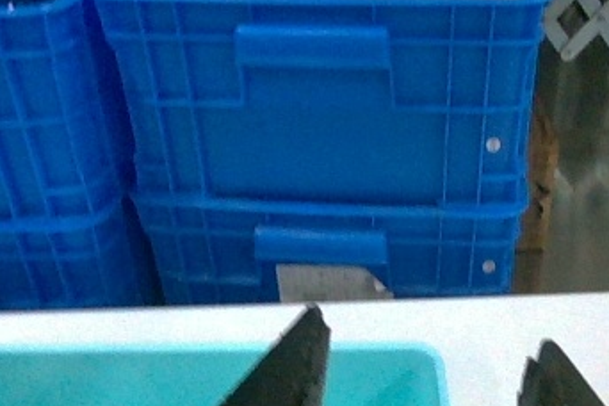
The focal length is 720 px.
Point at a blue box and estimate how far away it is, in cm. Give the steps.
Position in the image: (271, 95)
Opposite edges: (127, 96), (535, 58)
Span in the image = √((535 − 127)² + (96 − 58)²) = 410 px
True span ≈ 29.2 cm
Depth = focal length × true span ÷ span in the image = 720 × 29.2 ÷ 410 = 51.3 cm
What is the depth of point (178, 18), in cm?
48.0
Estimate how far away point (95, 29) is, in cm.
50.3
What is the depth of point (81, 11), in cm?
48.0
